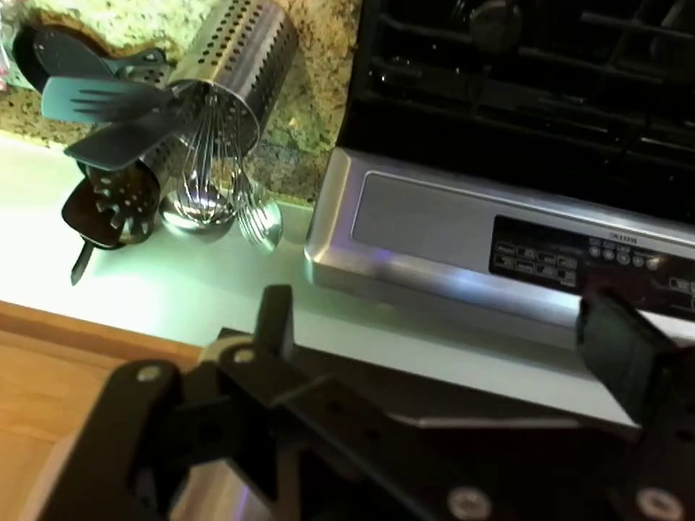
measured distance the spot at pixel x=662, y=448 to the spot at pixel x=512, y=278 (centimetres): 56.9
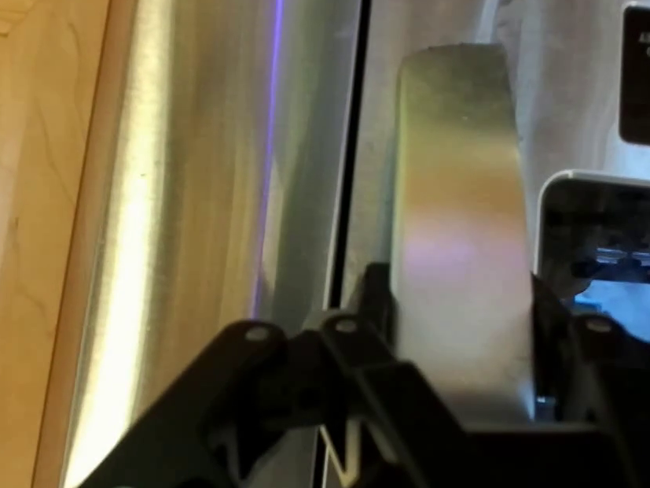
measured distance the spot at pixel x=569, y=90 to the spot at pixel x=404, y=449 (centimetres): 15.1
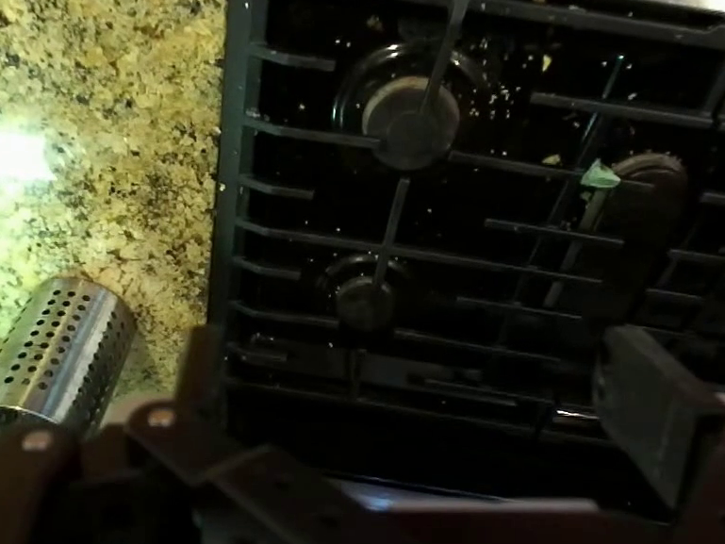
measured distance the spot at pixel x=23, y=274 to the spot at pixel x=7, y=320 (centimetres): 7.4
